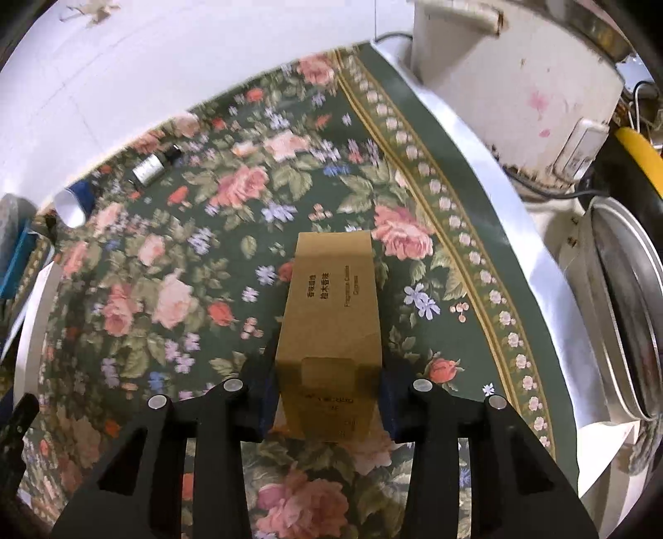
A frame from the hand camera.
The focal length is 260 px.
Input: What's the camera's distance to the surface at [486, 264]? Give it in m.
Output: 0.167
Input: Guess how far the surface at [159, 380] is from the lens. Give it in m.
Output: 0.147
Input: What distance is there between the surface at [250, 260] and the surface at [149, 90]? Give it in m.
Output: 0.298
